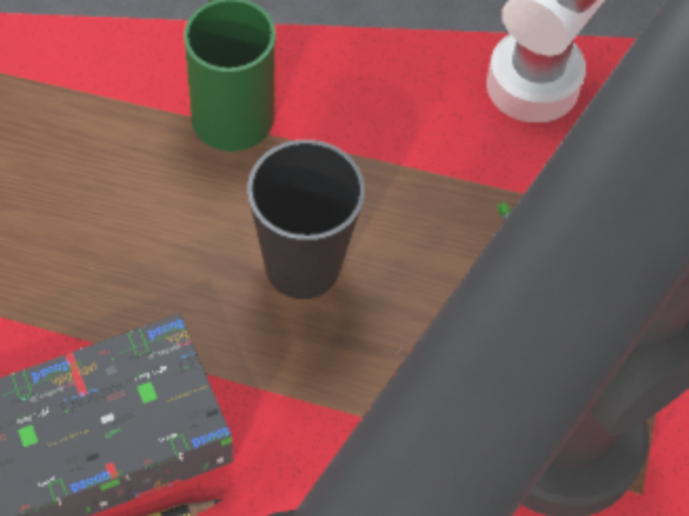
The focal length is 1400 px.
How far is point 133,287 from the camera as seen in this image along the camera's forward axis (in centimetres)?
102.2

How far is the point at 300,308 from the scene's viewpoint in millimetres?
1021

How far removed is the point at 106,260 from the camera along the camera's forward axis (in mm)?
1032

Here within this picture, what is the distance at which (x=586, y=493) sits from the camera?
3.054 feet
